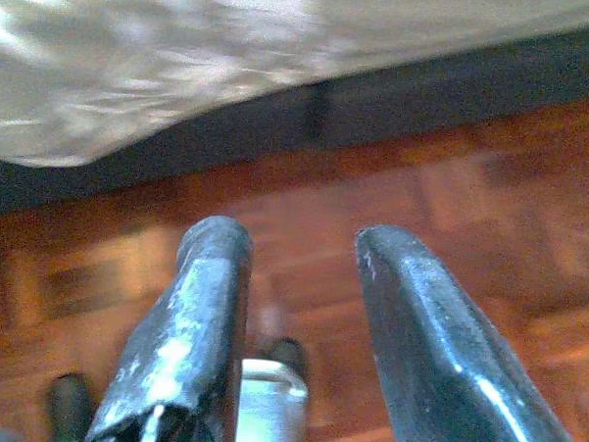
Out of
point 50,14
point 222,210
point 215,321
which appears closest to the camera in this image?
point 215,321

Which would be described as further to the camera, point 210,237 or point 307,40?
point 307,40

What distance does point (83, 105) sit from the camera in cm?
34.3

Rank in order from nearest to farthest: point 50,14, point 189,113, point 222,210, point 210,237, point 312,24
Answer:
point 210,237 < point 50,14 < point 312,24 < point 189,113 < point 222,210

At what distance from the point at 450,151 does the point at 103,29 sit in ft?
2.203

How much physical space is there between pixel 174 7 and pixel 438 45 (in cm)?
27.0

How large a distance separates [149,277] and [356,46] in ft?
1.678

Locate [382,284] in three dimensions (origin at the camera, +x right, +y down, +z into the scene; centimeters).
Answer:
(1.8, 1.3, 8.2)

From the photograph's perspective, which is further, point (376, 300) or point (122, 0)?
point (122, 0)

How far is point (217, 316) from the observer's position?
60 mm

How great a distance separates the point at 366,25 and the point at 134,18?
19.6cm

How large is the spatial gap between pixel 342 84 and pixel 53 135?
0.300 m

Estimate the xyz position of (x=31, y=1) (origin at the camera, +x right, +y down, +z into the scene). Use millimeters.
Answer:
(-179, -149, 260)

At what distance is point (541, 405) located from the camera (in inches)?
2.20

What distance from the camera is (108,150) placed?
0.417 meters

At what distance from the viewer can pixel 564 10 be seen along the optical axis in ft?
1.333

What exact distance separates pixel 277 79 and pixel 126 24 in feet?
0.502

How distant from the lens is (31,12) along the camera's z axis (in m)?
0.265

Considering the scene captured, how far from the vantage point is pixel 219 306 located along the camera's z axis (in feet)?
0.203

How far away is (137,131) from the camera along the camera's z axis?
405 mm

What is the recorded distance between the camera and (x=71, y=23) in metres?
0.276

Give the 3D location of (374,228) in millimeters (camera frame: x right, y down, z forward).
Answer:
(20, 2, 97)

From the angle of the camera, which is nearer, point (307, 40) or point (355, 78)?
point (307, 40)
